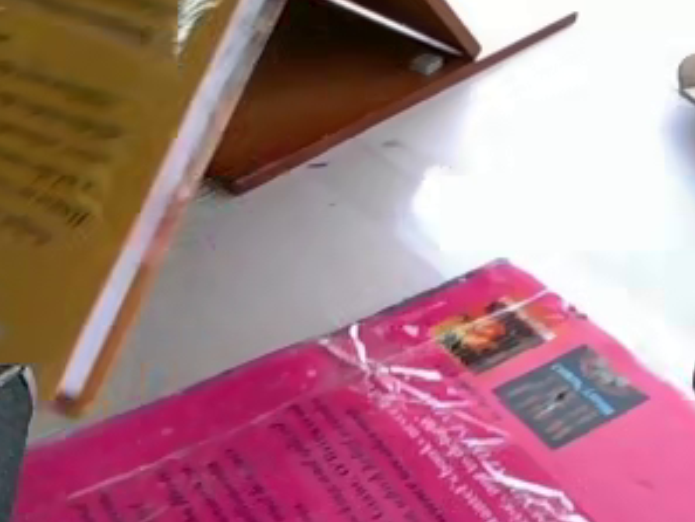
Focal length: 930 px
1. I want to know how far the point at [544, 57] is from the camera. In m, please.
It's about 0.541 m away.
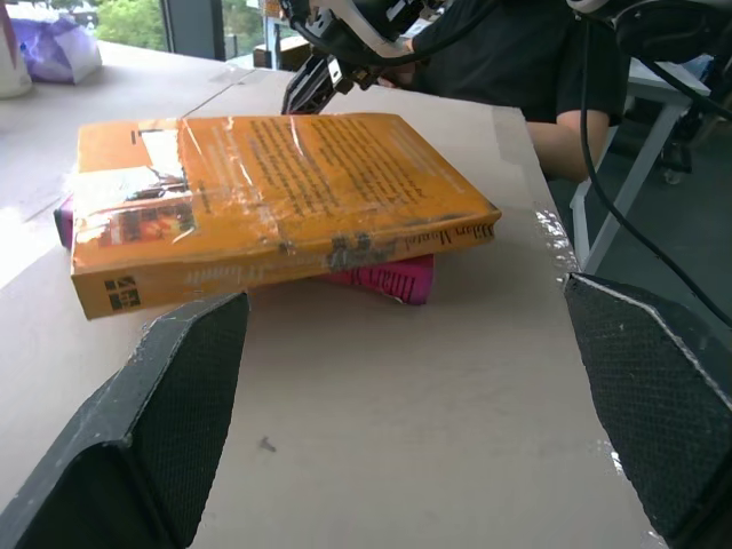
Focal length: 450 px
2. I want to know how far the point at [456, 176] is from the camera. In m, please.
It's about 0.297 m away.
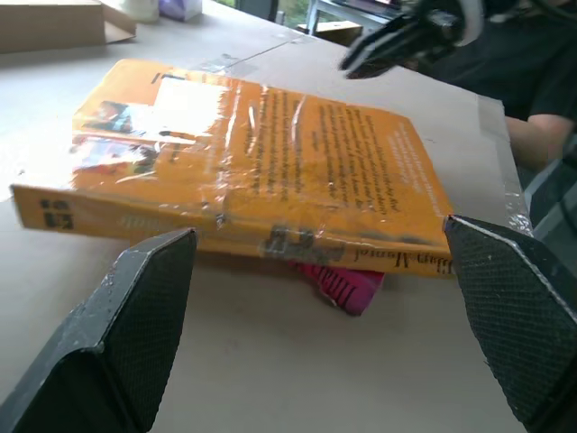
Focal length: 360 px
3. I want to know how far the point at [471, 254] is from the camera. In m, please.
It's about 0.086 m away.
